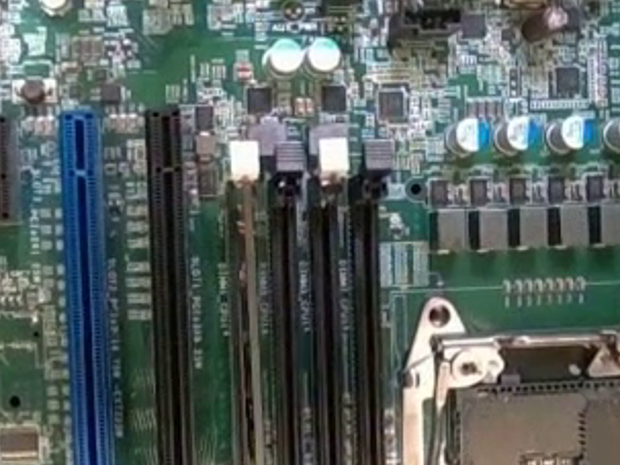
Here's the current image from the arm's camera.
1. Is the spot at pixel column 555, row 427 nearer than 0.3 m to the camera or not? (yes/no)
yes
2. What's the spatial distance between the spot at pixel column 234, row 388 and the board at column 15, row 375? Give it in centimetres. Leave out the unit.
5.5
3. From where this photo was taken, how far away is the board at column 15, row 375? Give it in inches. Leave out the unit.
7.6
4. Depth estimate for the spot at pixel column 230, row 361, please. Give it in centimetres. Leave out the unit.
20.2
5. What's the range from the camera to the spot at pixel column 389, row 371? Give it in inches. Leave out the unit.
8.3
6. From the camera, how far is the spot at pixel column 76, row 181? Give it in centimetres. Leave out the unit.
18.8
